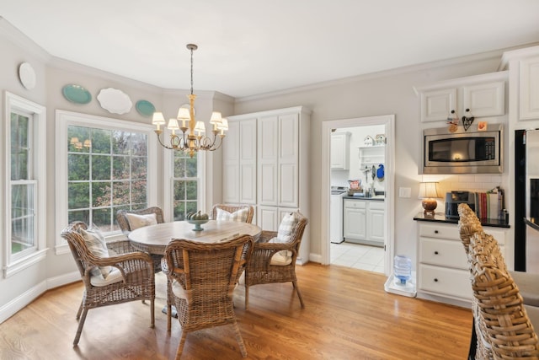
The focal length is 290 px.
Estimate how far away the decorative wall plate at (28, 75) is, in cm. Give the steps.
Opposite edges: (25, 61), (28, 90)
Physical size ≈ 28.7 cm
Apparent size = √((28 − 25)² + (90 − 61)²) = 29 px
Depth = focal length × physical size / apparent size = 290 × 28.7 / 29 = 287.0 cm
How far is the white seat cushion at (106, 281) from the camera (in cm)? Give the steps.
Opposite edges: (90, 282), (121, 272)
Physical size ≈ 26.6 cm
Apparent size = √((121 − 90)² + (282 − 272)²) = 33 px
Depth = focal length × physical size / apparent size = 290 × 26.6 / 33 = 233.8 cm
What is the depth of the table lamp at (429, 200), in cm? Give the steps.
Opposite edges: (429, 181), (429, 214)
Physical size ≈ 38.0 cm
Apparent size = 214 − 181 = 33 px
Depth = focal length × physical size / apparent size = 290 × 38.0 / 33 = 333.9 cm
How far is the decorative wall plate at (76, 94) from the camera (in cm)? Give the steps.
Opposite edges: (61, 91), (92, 97)
Physical size ≈ 38.2 cm
Apparent size = √((92 − 61)² + (97 − 91)²) = 32 px
Depth = focal length × physical size / apparent size = 290 × 38.2 / 32 = 346.2 cm
